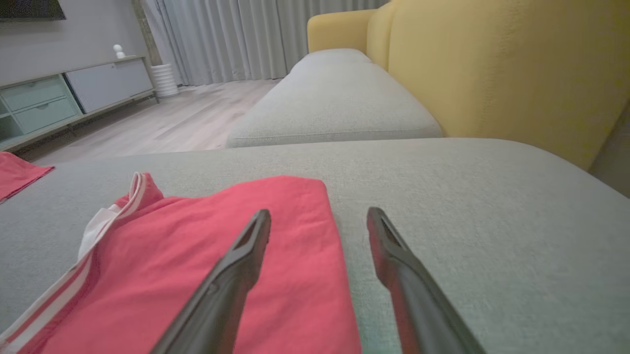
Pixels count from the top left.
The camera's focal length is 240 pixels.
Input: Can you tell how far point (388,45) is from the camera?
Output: around 145.1 centimetres
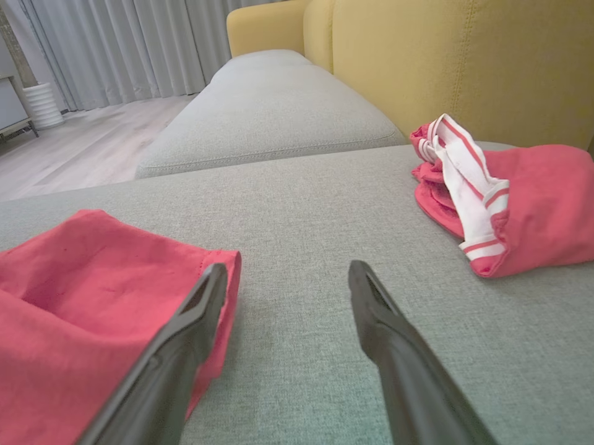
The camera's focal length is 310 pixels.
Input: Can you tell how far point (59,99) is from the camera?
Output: around 341.1 centimetres
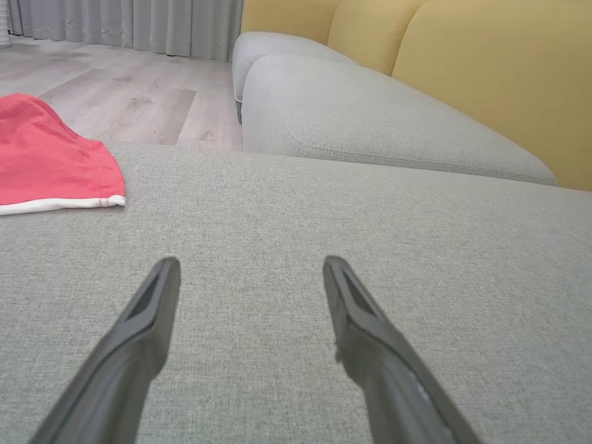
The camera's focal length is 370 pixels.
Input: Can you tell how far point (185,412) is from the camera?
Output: around 14.9 centimetres
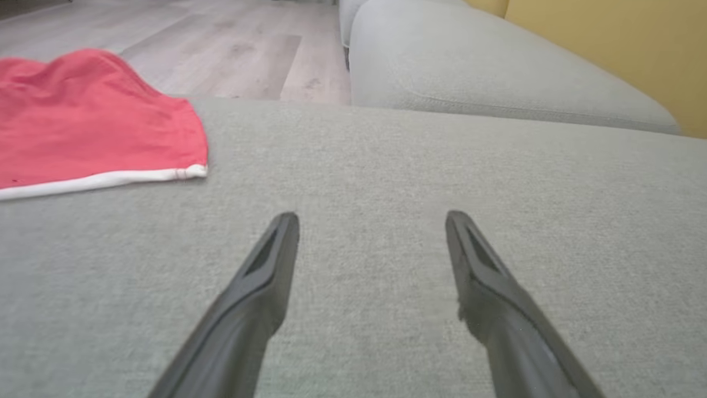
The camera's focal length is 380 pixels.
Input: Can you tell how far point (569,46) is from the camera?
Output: around 108.0 centimetres
